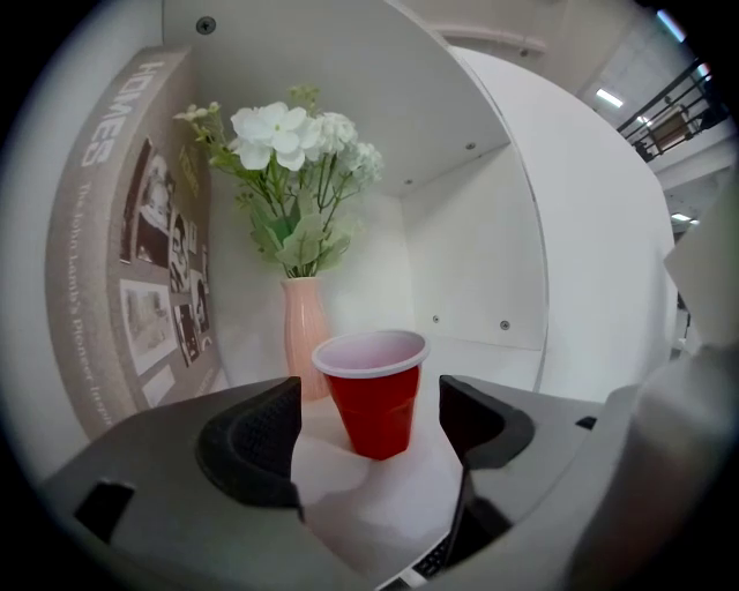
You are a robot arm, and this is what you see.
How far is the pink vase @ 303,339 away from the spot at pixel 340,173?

About 16.4 centimetres, straight-line.

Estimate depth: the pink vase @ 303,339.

17.0 centimetres, roughly.

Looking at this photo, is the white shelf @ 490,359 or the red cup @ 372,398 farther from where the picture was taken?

The white shelf, it's more distant.

